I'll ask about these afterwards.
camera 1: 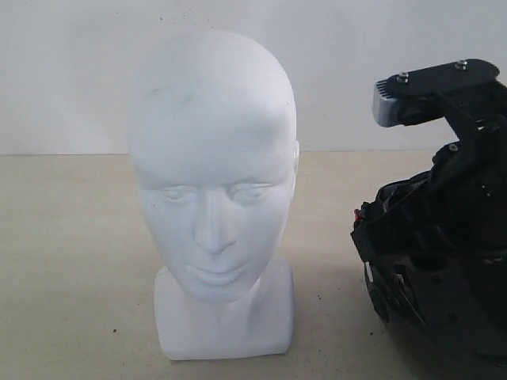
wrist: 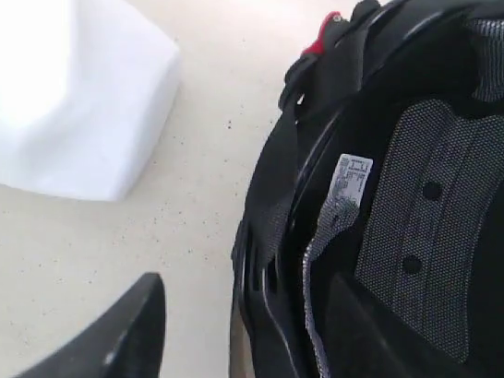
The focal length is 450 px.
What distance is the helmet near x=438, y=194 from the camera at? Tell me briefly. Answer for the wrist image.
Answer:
Somewhere near 30.6 cm.
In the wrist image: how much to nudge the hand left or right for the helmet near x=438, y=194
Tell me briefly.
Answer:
Close to 12.7 cm right.
